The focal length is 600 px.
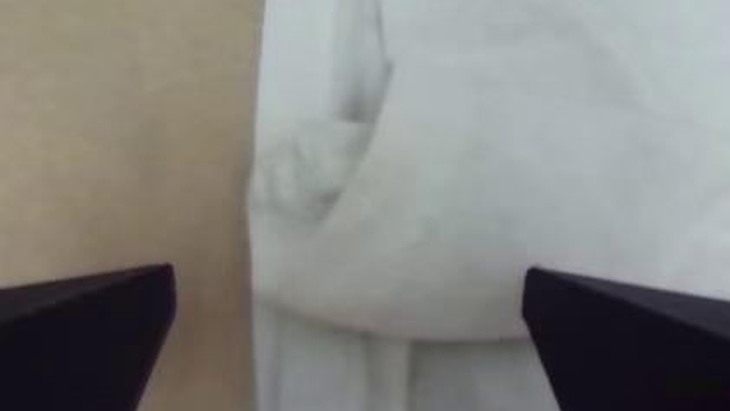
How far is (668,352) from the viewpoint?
0.068 metres

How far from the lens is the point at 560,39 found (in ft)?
0.575

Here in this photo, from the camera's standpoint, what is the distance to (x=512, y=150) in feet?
0.521

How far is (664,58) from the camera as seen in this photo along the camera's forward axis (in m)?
0.187

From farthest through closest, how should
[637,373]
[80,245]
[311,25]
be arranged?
1. [311,25]
2. [80,245]
3. [637,373]

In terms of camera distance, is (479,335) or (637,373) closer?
(637,373)

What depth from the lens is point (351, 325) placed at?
145mm

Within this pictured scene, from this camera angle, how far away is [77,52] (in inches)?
5.40

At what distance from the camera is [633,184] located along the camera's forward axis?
173 mm

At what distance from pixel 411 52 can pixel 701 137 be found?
111 millimetres

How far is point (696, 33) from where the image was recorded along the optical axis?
193mm

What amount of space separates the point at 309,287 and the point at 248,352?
0.074 ft

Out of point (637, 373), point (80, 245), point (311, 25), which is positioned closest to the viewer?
point (637, 373)

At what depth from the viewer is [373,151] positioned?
5.55 inches

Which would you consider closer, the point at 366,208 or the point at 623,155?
the point at 366,208

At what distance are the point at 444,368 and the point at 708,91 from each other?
0.456 feet

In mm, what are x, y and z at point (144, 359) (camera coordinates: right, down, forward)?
(-38, 28, 98)

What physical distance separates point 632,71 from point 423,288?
0.341 feet

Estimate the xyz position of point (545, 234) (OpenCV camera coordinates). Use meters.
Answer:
(0.048, 0.009, 0.154)

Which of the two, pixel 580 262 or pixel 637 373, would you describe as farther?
pixel 580 262

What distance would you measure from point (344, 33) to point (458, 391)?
101 millimetres

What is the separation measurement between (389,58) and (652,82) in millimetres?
95

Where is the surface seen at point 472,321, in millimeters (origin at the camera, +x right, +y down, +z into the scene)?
(28, 30, 151)
